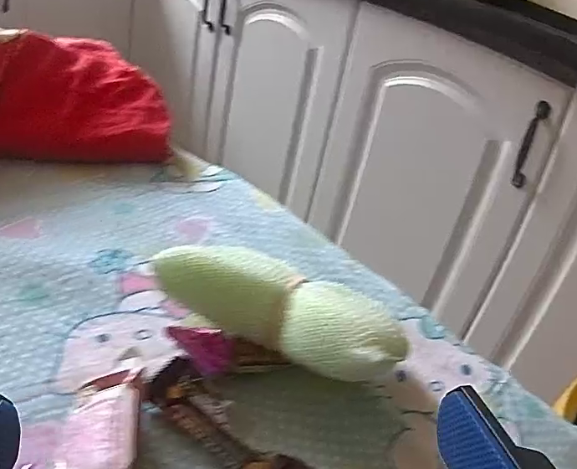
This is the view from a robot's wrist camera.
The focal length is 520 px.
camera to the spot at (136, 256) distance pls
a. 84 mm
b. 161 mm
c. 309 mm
c
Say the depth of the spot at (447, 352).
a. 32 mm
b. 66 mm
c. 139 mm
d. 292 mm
d
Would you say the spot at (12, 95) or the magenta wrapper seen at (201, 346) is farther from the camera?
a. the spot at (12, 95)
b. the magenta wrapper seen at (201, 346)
a
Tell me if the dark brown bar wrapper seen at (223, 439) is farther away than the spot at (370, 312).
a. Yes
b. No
b
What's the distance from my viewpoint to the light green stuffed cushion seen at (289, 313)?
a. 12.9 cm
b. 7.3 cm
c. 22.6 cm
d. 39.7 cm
c
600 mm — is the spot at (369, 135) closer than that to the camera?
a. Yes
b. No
b
